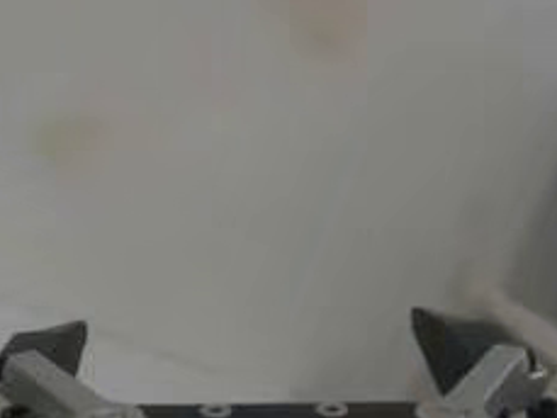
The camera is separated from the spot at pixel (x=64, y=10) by 62.7 centimetres.
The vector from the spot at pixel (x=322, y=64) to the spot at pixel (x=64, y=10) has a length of 22.2 centimetres.
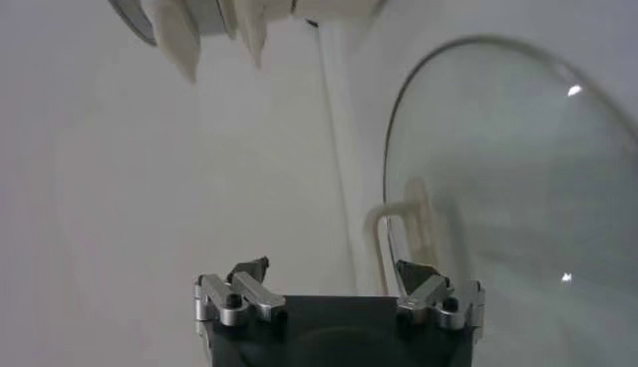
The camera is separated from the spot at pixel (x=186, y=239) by 58.9 centimetres.
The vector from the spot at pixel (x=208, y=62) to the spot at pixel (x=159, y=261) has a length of 37.1 centimetres.
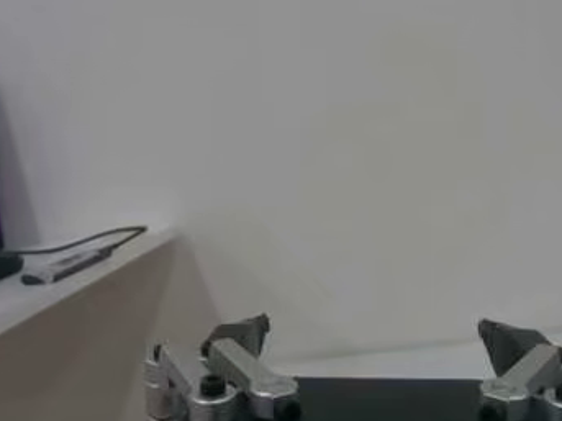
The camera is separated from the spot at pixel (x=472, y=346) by 64.3 centimetres.
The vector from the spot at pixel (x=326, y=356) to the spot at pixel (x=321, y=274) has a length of 11.0 centimetres.
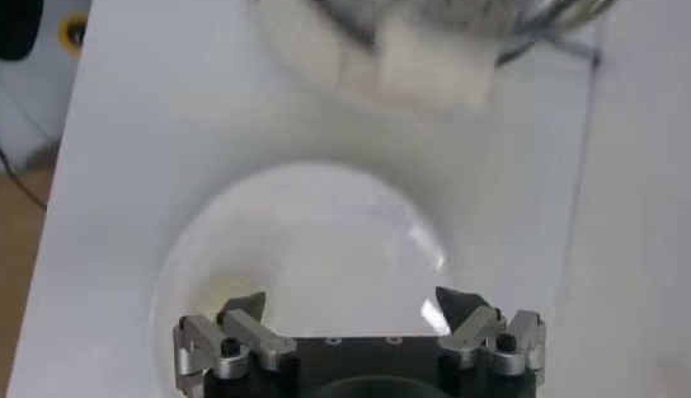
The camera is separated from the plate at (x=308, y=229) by 43.2 centimetres.
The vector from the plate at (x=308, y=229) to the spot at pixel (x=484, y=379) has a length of 30.0 centimetres.
